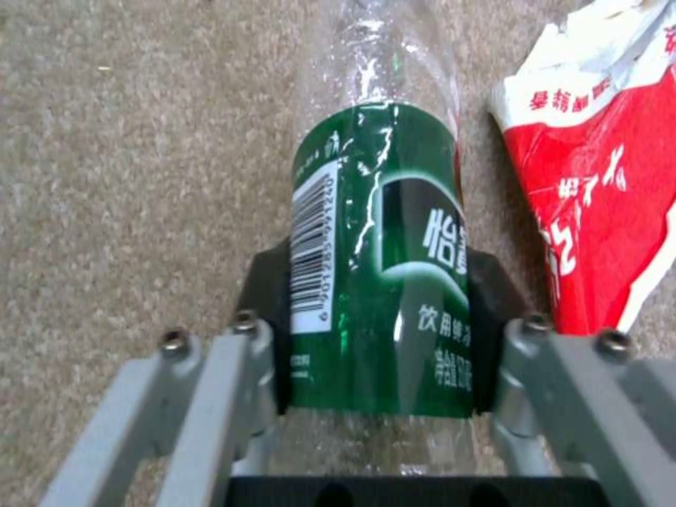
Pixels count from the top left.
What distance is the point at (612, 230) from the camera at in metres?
approx. 0.148 meters
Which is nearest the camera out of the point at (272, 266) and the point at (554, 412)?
the point at (554, 412)
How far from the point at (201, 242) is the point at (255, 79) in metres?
approx. 0.061 meters
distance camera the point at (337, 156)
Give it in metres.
approx. 0.094 meters
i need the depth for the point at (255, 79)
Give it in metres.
approx. 0.151 meters
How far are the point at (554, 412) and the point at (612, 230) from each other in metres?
approx. 0.109 meters
